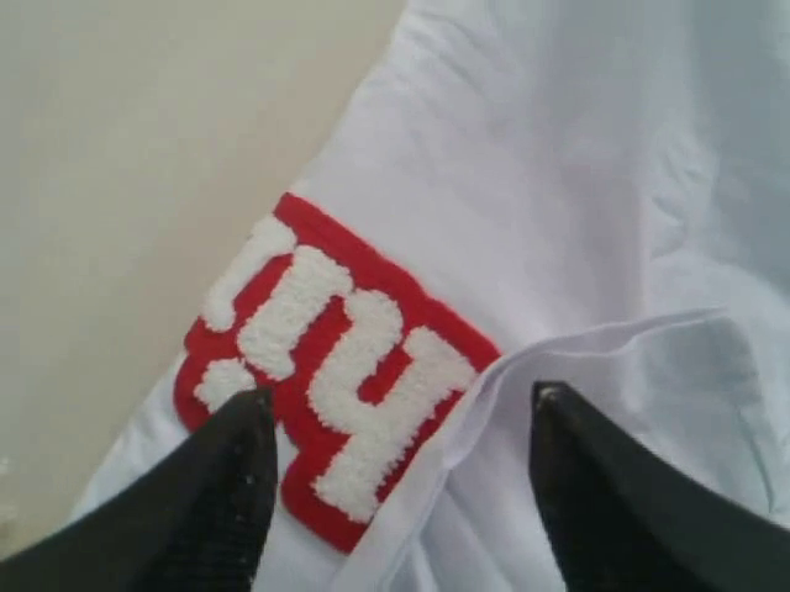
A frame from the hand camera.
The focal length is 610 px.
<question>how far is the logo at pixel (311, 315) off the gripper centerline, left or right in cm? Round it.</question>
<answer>The off-center distance of the logo from the gripper centerline is 3 centimetres to the left.</answer>
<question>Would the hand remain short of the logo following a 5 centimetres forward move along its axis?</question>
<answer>Yes</answer>
